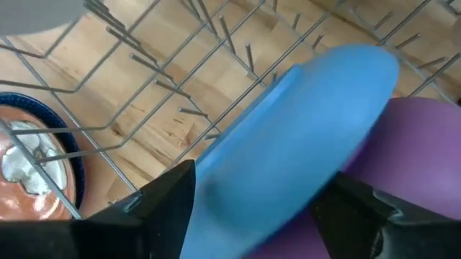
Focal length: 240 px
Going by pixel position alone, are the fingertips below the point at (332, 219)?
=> no
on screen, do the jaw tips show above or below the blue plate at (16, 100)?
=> below
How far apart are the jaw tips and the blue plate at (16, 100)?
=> 37.7 cm
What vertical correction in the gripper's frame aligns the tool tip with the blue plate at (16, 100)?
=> down 2.2 cm
